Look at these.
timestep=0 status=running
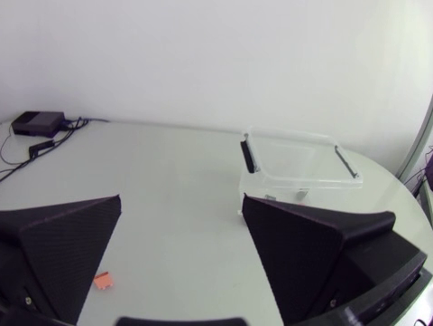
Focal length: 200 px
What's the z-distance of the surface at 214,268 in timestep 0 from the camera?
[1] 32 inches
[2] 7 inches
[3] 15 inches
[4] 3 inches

3

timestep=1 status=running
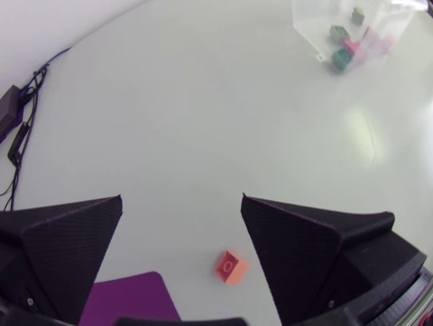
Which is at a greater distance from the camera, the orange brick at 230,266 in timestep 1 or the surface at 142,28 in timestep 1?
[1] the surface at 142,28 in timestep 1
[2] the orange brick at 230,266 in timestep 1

1

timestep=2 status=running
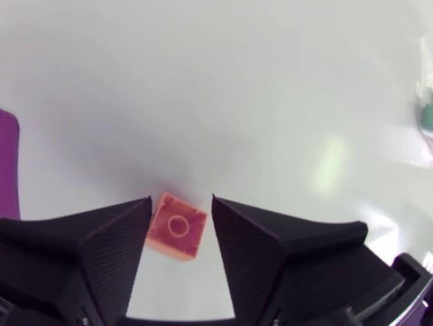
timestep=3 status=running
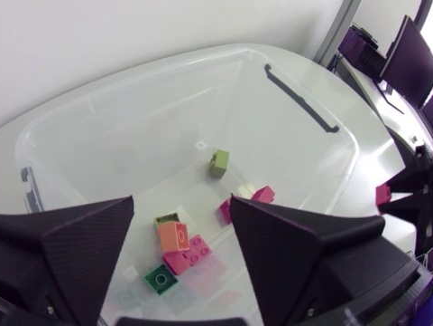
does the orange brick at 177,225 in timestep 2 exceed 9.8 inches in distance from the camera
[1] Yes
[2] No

2

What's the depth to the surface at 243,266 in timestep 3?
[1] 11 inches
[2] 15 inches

1

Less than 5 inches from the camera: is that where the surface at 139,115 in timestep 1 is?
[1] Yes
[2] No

2

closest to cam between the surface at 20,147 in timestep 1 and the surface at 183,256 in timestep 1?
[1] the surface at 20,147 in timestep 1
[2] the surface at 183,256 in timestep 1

2

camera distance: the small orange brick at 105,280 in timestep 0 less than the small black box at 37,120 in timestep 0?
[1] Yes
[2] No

1

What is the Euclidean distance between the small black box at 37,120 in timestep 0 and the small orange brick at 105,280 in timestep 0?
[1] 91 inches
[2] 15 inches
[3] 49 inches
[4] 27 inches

4

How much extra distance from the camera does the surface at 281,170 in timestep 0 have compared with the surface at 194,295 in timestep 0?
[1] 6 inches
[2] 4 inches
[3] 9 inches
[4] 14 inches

3

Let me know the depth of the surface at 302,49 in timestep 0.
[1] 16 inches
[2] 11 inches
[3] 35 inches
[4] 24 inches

4

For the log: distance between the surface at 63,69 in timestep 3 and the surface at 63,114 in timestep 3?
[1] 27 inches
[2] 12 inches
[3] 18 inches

2

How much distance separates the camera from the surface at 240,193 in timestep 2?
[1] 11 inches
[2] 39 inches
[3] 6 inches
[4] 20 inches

3

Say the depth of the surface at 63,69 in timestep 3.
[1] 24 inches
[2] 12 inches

2

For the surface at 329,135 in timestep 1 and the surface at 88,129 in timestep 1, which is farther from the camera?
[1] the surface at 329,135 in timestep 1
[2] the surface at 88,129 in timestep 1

2

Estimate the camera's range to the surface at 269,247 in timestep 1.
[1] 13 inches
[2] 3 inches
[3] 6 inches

2

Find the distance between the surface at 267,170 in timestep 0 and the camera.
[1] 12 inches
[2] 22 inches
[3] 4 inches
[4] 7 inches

2

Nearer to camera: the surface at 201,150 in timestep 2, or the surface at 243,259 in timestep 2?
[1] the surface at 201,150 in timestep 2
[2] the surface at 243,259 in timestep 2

2

